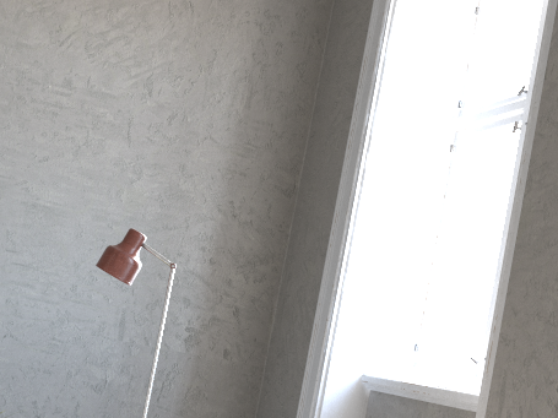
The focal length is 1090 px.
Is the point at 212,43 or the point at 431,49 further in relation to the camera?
the point at 212,43

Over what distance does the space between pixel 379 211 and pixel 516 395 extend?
202 cm

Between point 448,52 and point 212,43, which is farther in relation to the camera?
point 212,43

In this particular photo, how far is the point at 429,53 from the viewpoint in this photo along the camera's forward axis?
5.11 m

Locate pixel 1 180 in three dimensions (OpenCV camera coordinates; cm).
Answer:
(-133, -13, 526)

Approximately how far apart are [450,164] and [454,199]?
0.16 m

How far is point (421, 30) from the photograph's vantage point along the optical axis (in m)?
5.10

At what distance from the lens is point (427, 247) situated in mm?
5028

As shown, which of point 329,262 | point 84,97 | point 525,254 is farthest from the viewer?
point 84,97

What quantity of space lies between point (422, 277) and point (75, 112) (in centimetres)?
189

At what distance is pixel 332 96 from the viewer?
560cm

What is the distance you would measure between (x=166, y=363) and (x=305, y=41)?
1.86m

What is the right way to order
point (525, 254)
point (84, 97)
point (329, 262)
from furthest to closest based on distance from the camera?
point (84, 97), point (329, 262), point (525, 254)

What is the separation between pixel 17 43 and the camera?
5338 millimetres

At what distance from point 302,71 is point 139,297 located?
148cm

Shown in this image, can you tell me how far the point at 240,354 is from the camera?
5601 millimetres

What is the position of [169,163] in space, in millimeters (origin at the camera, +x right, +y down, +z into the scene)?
(-554, -227, 5546)

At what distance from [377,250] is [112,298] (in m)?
1.38

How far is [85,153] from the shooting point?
541cm

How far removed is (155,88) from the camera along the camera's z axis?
218 inches

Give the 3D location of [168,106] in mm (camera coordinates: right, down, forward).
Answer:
(-560, -518, 5565)

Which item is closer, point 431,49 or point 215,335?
point 431,49

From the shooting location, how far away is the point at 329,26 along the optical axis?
232 inches
